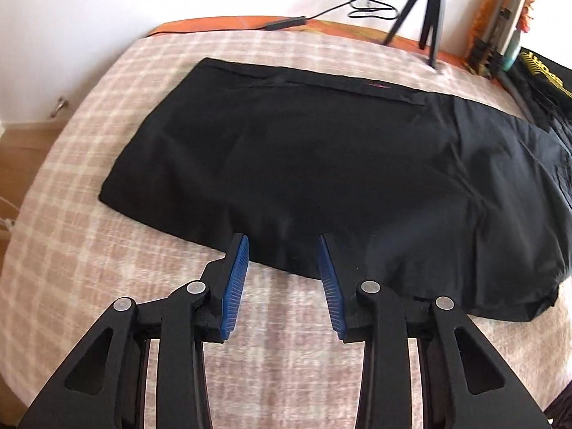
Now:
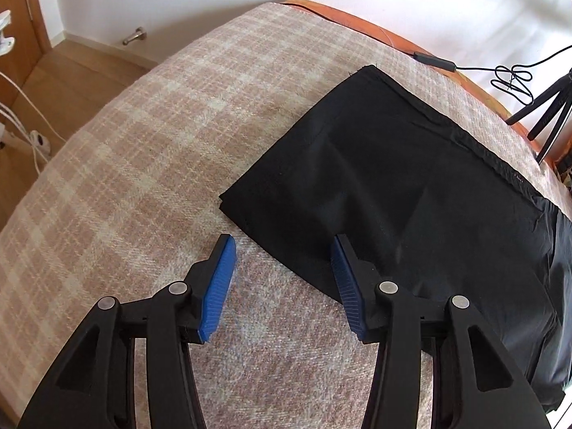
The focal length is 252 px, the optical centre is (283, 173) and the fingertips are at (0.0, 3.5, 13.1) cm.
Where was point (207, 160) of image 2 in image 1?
[94, 176]
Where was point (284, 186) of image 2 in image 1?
[130, 175]
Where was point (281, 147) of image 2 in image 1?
[128, 150]
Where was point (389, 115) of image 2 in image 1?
[213, 92]
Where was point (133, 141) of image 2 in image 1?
[56, 184]
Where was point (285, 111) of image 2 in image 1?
[137, 124]
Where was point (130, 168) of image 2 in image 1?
[58, 200]
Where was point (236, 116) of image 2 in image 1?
[108, 142]
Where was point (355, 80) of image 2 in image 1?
[189, 76]
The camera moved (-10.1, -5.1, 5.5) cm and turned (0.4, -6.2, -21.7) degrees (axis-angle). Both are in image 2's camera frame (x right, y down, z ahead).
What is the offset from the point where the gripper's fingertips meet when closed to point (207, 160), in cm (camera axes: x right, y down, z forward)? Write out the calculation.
In image 1: (94, 176)
Lens distortion: too large to triangulate
Depth ≈ 15.5 cm
Right of the camera = (x − centre x) × depth ÷ focal length = (207 − 283) × 15.5 ÷ 252 = -4.7 cm
Down from the camera = (y − centre y) × depth ÷ focal length = (160 − 173) × 15.5 ÷ 252 = -0.8 cm
Offset = (right, down, depth) − fingertips = (-4.7, -0.8, 15.5) − (0.0, 3.5, 13.1) = (-4.7, -4.3, 2.4) cm
Would closing now pinch that exact spot? no
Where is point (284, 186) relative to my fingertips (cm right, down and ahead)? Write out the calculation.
In image 1: (130, 175)
Lens distortion: too large to triangulate
Depth ≈ 14.6 cm
Right of the camera = (x − centre x) × depth ÷ focal length = (284 − 283) × 14.6 ÷ 252 = 0.1 cm
Down from the camera = (y − centre y) × depth ÷ focal length = (186 − 173) × 14.6 ÷ 252 = 0.8 cm
Offset = (right, down, depth) − fingertips = (0.1, 0.8, 14.6) − (0.0, 3.5, 13.1) = (0.1, -2.7, 1.5) cm
Would closing now pinch that exact spot? no
